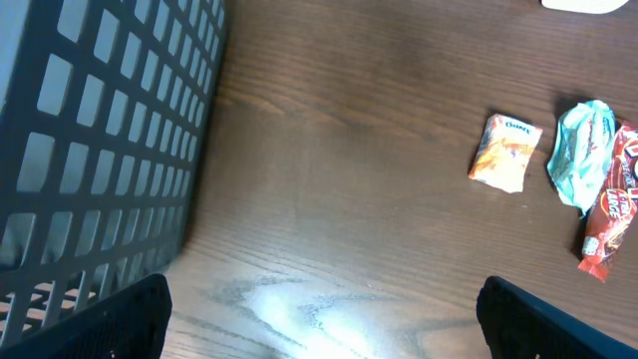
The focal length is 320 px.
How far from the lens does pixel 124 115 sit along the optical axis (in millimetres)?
197

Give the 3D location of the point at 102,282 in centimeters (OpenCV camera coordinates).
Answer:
(-14.3, 6.7, 21.0)

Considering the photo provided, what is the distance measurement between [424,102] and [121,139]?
31.0cm

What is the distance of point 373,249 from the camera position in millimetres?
367

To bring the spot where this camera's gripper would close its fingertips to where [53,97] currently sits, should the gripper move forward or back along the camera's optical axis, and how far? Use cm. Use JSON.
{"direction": "forward", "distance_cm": 4.7}

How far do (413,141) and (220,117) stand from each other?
22.9cm

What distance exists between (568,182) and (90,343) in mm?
413

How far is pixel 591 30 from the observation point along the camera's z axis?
14.87 inches

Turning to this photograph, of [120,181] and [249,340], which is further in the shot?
[249,340]

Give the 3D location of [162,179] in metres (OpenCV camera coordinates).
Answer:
(-0.133, 0.000, 0.272)

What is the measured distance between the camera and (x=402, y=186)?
37.2 cm

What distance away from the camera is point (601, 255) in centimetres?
34.4

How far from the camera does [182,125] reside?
0.955 ft

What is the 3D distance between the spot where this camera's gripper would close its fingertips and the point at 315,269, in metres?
0.282

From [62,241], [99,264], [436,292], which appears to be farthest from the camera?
[436,292]

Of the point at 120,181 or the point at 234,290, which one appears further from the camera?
the point at 234,290

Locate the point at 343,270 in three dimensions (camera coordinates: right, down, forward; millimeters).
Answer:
(25, 103, 367)

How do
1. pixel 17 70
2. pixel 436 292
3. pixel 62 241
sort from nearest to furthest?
pixel 17 70
pixel 62 241
pixel 436 292

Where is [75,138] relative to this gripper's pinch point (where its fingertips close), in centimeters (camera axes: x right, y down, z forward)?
(-12.2, -5.5, 6.4)

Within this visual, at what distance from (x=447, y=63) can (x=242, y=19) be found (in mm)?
252

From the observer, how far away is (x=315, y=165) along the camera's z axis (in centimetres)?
37.7

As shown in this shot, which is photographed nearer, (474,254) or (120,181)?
(120,181)

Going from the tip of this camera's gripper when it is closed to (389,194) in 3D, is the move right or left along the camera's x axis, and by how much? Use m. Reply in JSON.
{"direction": "right", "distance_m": 0.079}

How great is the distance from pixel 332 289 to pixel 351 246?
0.173 feet

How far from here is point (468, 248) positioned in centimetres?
36.3

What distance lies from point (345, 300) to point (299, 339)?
0.068 meters

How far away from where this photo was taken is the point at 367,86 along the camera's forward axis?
382 millimetres
